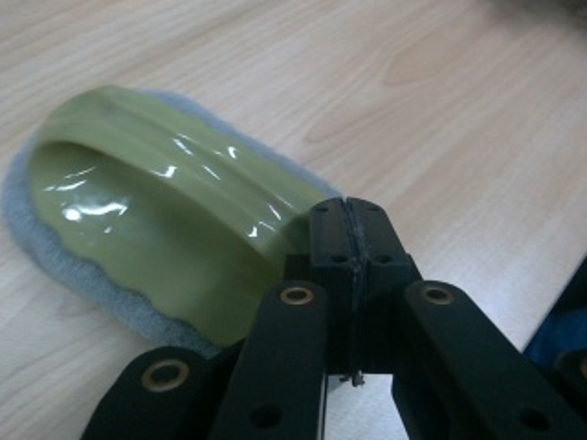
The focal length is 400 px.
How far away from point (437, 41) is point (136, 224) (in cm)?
19.3

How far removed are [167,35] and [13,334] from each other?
0.479 feet

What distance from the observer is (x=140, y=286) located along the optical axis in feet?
0.422

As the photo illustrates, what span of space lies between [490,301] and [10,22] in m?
0.246

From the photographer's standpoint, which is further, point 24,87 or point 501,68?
point 501,68

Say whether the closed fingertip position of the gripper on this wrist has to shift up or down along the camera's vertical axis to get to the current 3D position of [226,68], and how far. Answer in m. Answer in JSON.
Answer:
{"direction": "up", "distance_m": 0.075}

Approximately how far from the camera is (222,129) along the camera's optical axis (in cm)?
17.7

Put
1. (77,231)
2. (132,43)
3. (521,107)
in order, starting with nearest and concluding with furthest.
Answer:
(77,231), (132,43), (521,107)

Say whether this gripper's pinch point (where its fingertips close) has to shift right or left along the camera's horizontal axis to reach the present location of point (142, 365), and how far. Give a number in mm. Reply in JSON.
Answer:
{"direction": "left", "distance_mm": 36}

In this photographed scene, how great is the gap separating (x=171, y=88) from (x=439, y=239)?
0.138 metres

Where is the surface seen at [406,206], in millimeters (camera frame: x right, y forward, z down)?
(50, 176, -6)

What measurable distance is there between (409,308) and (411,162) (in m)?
0.129

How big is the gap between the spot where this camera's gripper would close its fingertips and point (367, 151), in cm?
8.4

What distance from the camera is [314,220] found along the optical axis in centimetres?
10.7

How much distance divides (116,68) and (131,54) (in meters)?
0.011

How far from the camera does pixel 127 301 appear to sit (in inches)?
5.00

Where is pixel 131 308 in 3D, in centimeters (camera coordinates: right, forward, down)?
(-5.1, 12.6, 2.8)

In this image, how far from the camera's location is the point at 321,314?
6.9 cm

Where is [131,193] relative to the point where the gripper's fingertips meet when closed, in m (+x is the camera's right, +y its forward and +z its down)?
(-0.069, 0.027, -0.011)

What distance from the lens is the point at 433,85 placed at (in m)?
0.210

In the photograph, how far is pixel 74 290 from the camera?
132 mm

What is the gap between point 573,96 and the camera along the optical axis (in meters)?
0.224

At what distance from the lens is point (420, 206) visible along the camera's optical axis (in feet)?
0.581

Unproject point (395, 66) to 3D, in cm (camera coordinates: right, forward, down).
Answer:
(5.5, 21.1, -8.2)

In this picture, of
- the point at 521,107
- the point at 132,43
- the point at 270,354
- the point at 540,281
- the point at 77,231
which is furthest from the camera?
the point at 521,107

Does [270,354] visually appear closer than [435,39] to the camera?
Yes

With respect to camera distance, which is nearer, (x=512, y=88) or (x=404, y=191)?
(x=404, y=191)
